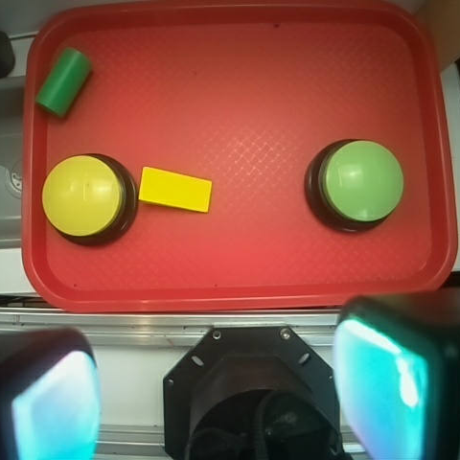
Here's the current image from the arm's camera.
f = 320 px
Q1. Judging by the image, how wide do you think the yellow wedge block is, in m?
A1. about 0.029 m

Q2. I'm about to grab the yellow button at pixel (82, 189). How wide is it, in m?
A2. about 0.068 m

Q3. How wide is the green cylinder at pixel (65, 80), for grasping purposes, in m?
A3. about 0.029 m

Q4. How long is the yellow wedge block please, in m?
A4. about 0.063 m

